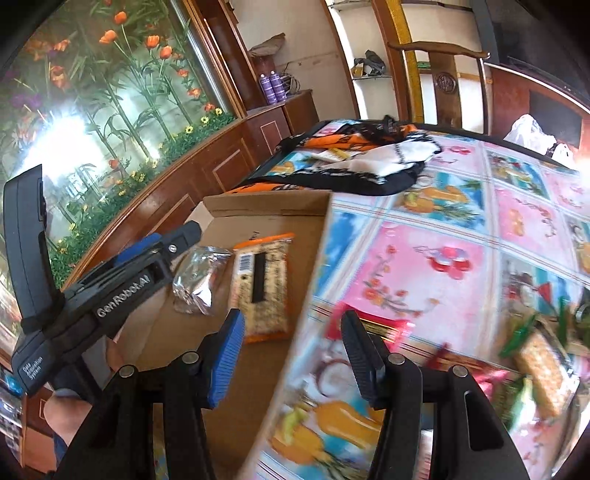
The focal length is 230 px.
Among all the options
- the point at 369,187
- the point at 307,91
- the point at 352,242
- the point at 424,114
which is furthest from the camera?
the point at 307,91

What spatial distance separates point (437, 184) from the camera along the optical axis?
0.268m

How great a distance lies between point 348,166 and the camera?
0.297 meters

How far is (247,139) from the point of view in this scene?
1209 millimetres

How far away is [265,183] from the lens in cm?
36.8

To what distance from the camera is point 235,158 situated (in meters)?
1.180

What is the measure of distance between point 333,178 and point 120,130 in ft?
3.313

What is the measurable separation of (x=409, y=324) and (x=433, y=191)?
0.653 feet

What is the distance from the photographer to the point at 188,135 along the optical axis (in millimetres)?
966

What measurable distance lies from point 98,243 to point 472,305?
3.581ft

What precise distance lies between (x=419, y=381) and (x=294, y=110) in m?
1.548

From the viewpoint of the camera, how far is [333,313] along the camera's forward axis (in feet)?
0.643

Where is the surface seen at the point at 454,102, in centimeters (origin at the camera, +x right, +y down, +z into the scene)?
(67.3, -62.6, 58.4)

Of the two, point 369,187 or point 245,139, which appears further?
point 245,139

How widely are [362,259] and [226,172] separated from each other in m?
1.117

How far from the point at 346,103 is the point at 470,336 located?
1.613m

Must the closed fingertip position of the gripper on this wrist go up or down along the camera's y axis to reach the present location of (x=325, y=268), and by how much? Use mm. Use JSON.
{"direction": "up", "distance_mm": 23}

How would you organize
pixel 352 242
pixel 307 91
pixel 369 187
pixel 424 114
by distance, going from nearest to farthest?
pixel 352 242
pixel 369 187
pixel 424 114
pixel 307 91

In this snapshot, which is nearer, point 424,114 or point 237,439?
point 237,439

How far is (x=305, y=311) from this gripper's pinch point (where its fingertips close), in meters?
0.043

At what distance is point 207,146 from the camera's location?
1005mm

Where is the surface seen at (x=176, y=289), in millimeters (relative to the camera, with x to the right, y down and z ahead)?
(-133, 39, 237)

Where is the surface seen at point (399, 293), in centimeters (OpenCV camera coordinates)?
(10.0, 3.5, 18.9)

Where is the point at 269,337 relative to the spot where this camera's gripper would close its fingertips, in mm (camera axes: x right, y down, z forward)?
(-19, 32, 51)

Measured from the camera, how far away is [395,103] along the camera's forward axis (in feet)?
3.454

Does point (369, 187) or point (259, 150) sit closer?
point (369, 187)

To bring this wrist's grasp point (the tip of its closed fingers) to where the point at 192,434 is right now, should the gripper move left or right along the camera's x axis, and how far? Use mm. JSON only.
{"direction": "left", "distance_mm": 27}
